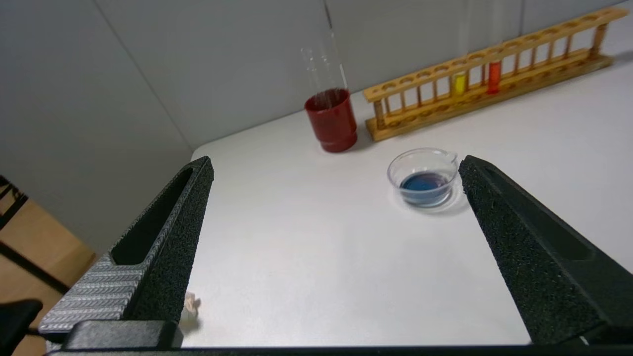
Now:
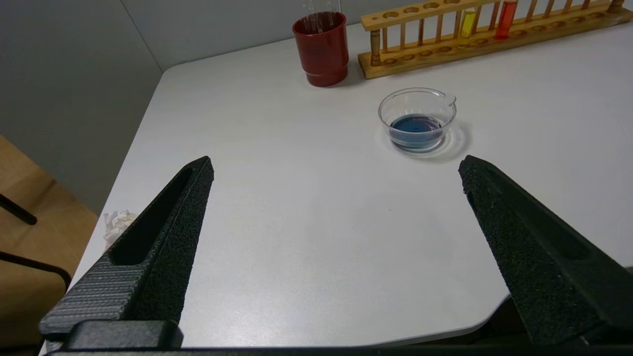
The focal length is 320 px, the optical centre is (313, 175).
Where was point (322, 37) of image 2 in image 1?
[331, 112]
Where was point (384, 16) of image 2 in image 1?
[383, 87]
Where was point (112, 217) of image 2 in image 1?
hidden
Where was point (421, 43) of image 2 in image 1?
[421, 105]
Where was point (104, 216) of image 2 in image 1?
hidden
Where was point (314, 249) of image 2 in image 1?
[341, 309]
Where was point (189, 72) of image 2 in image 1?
[216, 149]
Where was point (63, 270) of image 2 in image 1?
hidden
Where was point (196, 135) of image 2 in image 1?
[226, 208]
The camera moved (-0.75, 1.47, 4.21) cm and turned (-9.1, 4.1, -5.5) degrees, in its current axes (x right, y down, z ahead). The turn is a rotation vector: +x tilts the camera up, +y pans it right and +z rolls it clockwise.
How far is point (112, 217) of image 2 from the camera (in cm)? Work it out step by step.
Same point in image 1: hidden, so can't triangulate
Depth by eye ≈ 36.7 cm
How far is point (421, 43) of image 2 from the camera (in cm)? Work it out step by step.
Same point in image 1: (421, 105)
Lens distortion: small
With the camera's turn undone = (421, 105) rotated by (9.1, -4.1, 5.5) degrees = (409, 62)
Parallax in y = 62 - 43 = 19 px
Pixels from centre = 62 - 175 = -113 px
Depth = (focal length · move down - pixels from centre · move ahead) / parallax = (320 · 1.47 - (-113) · 4.21) / 19 = (470.4 - (-475.73)) / 19 = 946.13 / 19 = 49.8 cm
